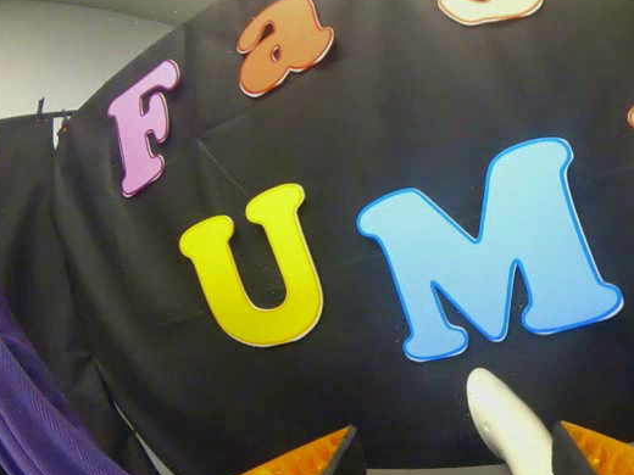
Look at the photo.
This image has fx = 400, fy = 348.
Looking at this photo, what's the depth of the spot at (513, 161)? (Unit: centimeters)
It's 52.2cm away.

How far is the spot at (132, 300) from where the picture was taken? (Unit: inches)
The depth is 36.0in.

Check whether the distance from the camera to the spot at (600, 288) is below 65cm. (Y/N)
Y

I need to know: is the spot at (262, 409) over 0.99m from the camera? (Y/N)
N

